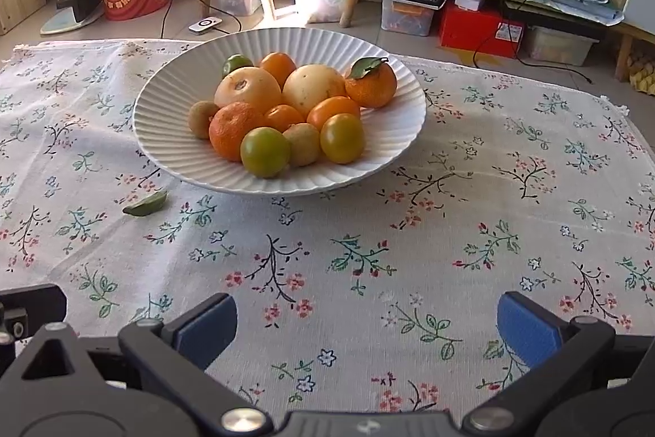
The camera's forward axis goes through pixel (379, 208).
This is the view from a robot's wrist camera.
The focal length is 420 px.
Operator: Could you estimate the x, y, z coordinates of the green-yellow citrus relative to the camera? I'd like them in cm, and the axes are x right, y up, z backward.
Robot: (-5.8, 2.7, -23.6)
Operator: Report the vector from the camera to the leafed tangerine as three numbers in cm, with axes x right, y up, z backward.
Robot: (0.4, 8.0, -28.7)
Operator: so where's the small green lime relative to the camera? x, y, z please, in cm, axes x right, y up, z backward.
Robot: (-10.3, 10.9, -31.3)
